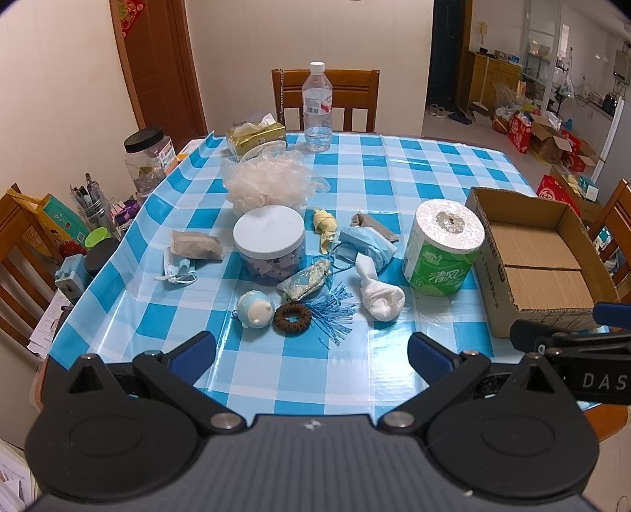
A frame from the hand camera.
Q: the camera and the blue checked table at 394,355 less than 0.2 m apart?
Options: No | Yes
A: No
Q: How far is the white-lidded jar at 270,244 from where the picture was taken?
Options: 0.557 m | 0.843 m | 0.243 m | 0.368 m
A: 0.368 m
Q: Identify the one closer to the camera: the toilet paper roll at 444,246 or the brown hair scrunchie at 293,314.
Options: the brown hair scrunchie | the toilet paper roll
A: the toilet paper roll
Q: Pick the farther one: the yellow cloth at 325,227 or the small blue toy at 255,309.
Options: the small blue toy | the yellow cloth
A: the yellow cloth
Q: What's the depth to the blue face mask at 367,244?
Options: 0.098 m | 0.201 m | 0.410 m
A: 0.410 m
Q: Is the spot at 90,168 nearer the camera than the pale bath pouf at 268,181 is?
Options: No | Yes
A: No
